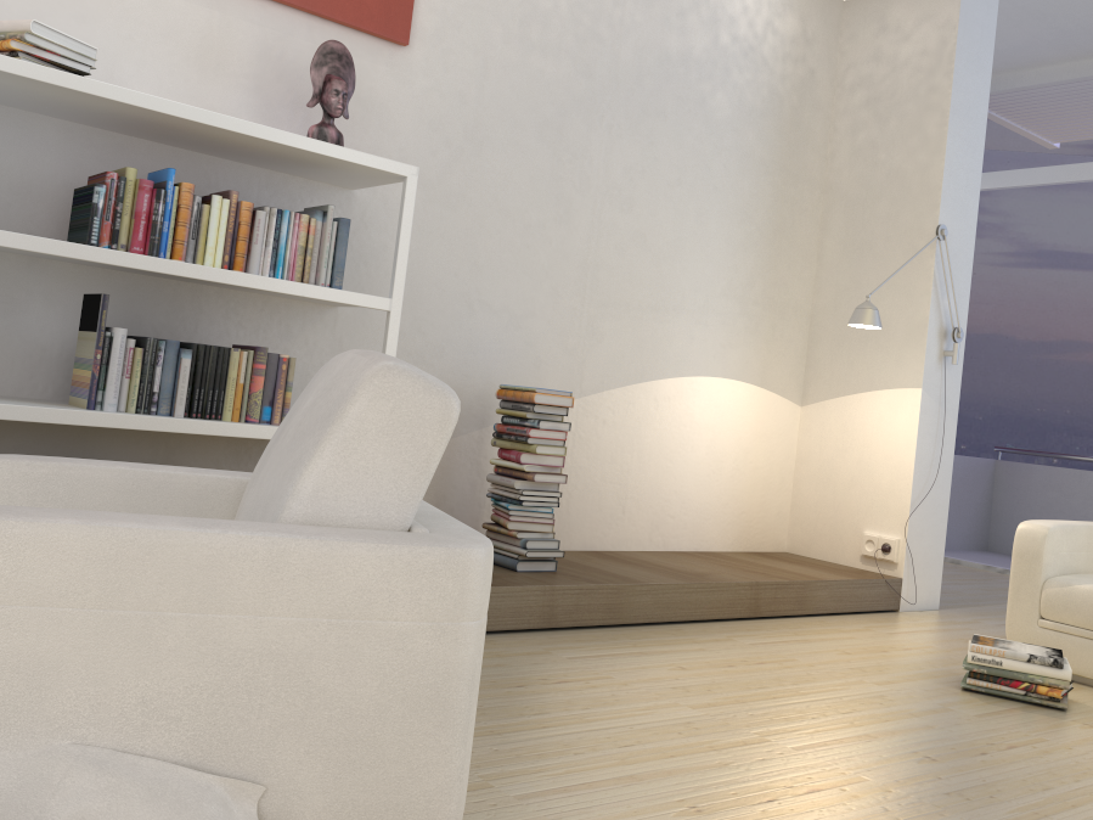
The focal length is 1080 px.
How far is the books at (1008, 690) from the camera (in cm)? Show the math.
Endpoints: (962, 679), (1067, 700)
True span ≈ 36.9 cm
Span in pixels = √((1067 − 962)² + (700 − 679)²) = 107 px
Distance from the camera = focal length × true span ÷ span in pixels = 1080 × 36.9 ÷ 107 = 372.4 cm
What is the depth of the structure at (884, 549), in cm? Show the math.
Endpoints: (862, 543), (900, 551)
True span ≈ 19.2 cm
Span in pixels = √((900 − 862)² + (551 − 543)²) = 39 px
Distance from the camera = focal length × true span ÷ span in pixels = 1080 × 19.2 ÷ 39 = 531.7 cm
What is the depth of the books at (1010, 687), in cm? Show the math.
Endpoints: (963, 679), (1067, 699)
True span ≈ 36.4 cm
Span in pixels = √((1067 − 963)² + (699 − 679)²) = 106 px
Distance from the camera = focal length × true span ÷ span in pixels = 1080 × 36.4 ÷ 106 = 370.9 cm
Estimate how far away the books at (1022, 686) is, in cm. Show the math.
Endpoints: (963, 678), (1066, 698)
True span ≈ 35.9 cm
Span in pixels = √((1066 − 963)² + (698 − 678)²) = 105 px
Distance from the camera = focal length × true span ÷ span in pixels = 1080 × 35.9 ÷ 105 = 369.3 cm
